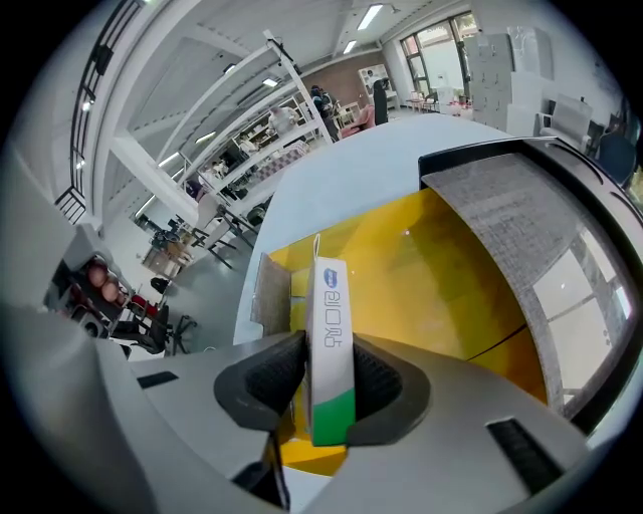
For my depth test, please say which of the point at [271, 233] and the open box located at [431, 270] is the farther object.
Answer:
The point at [271, 233]
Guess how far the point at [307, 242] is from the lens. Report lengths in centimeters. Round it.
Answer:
19 centimeters
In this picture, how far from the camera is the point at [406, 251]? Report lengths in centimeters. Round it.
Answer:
16 centimeters
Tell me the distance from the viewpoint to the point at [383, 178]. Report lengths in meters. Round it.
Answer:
0.25 meters
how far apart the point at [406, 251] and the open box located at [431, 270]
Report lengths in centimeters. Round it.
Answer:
3 centimeters
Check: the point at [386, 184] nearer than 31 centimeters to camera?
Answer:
Yes
